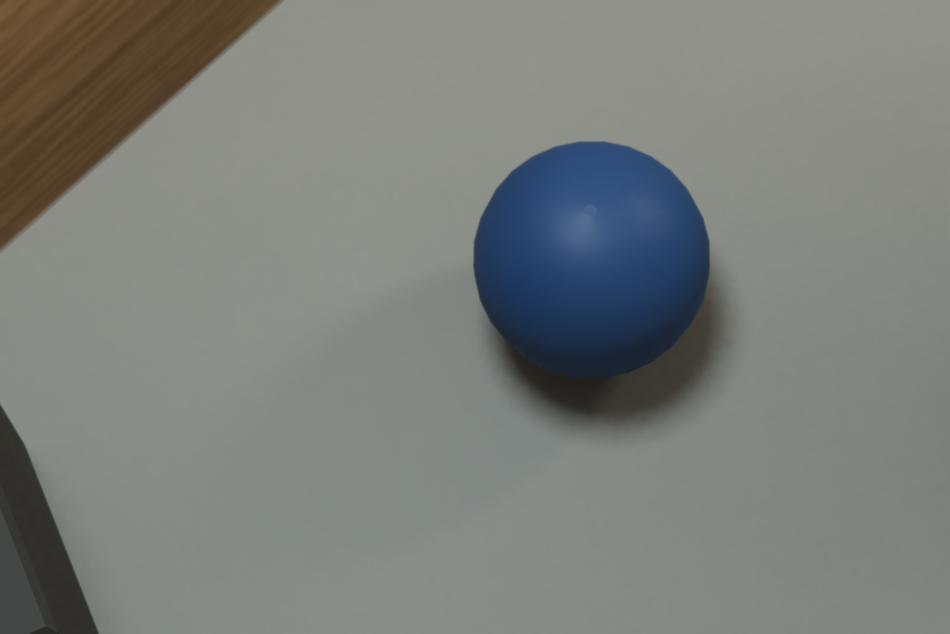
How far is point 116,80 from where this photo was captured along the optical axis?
1.348 meters

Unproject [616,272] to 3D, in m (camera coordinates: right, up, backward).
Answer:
(0.038, 0.012, -0.741)

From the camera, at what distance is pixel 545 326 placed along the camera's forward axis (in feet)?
2.462

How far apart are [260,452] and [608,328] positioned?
114 millimetres

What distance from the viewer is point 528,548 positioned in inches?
30.63

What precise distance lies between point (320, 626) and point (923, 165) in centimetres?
22.5

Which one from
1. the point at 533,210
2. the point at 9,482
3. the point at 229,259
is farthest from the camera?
the point at 229,259

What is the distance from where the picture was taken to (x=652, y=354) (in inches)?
30.04

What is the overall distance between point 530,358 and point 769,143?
11.0 cm

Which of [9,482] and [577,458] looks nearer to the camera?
[9,482]

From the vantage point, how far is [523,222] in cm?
74.9

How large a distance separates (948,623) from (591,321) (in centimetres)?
13.2

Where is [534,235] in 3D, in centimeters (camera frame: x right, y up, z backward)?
(1.6, 2.2, -74.6)

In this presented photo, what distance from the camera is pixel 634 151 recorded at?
0.765 m

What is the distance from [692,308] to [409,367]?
0.090 m

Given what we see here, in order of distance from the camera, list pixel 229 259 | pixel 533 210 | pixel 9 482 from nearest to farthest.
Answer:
pixel 9 482
pixel 533 210
pixel 229 259

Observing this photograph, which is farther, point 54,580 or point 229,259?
point 229,259

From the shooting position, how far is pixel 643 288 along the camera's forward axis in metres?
0.745

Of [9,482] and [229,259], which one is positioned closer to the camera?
[9,482]

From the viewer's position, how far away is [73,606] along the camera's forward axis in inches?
28.22

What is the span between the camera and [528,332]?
755 mm

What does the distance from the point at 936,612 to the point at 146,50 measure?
0.686 meters

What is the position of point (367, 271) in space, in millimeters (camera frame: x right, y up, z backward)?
(-32, 13, -813)
